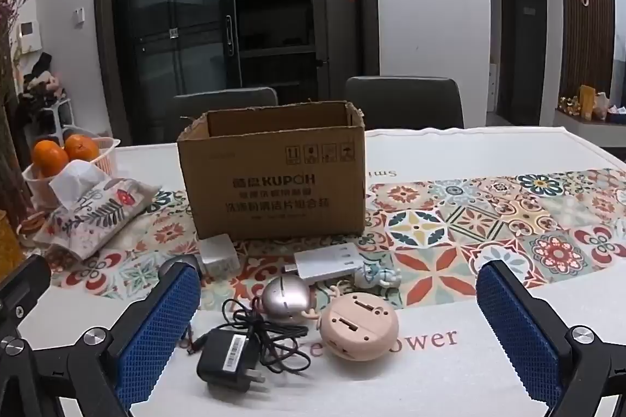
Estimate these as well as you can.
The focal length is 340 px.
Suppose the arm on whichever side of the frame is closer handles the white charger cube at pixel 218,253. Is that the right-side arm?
no

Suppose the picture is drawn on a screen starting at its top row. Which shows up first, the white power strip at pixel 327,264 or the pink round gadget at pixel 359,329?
the white power strip

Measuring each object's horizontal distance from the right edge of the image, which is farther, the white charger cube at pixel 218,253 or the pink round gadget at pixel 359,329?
the white charger cube

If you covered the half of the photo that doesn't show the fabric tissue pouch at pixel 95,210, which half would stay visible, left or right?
left

